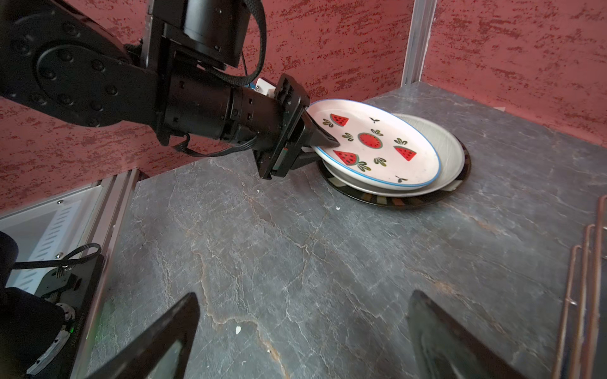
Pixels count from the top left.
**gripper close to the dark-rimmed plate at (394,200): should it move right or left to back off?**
left

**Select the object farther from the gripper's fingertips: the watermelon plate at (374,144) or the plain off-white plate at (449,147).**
the plain off-white plate

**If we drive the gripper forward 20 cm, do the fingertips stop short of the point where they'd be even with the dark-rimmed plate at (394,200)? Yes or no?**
no

